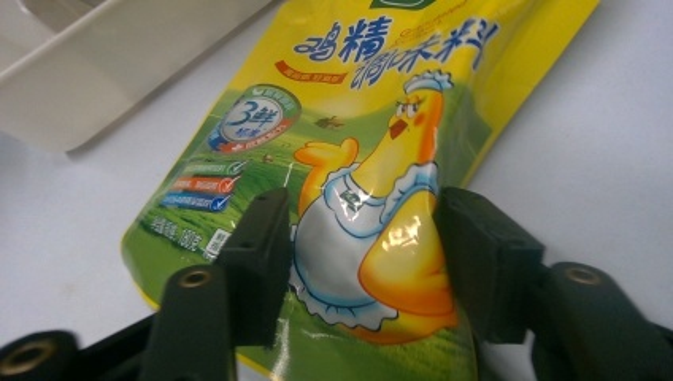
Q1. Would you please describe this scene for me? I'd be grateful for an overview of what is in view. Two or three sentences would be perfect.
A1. A yellow and green packet with Chinese writing and a cartoon chicken in an apron lies on a pale, whitish surface. The black fingers of a gripper reach in from the bottom of the photo, on either side of the chicken. Part of a white plastic container can be seen at the top left.

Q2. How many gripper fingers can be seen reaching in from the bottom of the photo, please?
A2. There are two gripper fingers.

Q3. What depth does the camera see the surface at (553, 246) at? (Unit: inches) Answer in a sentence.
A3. Its depth is about 3.9 inches.

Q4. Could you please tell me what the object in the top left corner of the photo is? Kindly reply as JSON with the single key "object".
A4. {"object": "white plastic tray or container, partly in view"}

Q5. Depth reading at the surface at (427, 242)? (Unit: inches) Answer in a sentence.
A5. The camera is 3.0 inches from the surface at (427, 242).

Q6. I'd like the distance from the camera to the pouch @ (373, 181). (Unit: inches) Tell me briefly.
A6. Roughly 3.9 inches.

